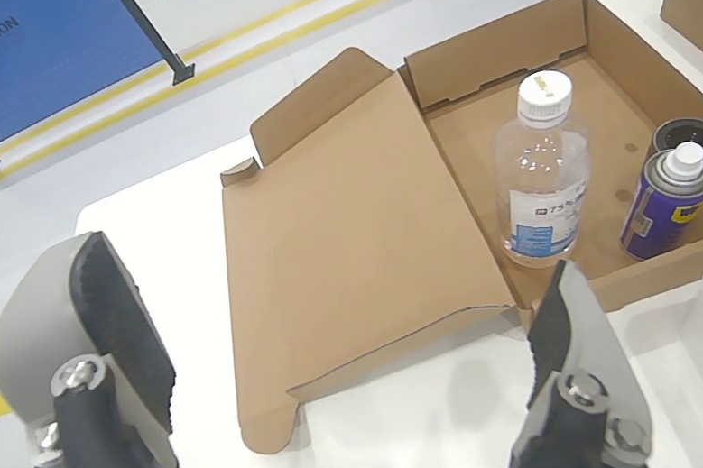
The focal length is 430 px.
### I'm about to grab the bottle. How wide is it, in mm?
61 mm

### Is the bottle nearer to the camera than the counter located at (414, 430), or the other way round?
The bottle

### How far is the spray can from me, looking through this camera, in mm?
295 mm

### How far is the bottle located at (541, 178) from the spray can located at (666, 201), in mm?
94 mm

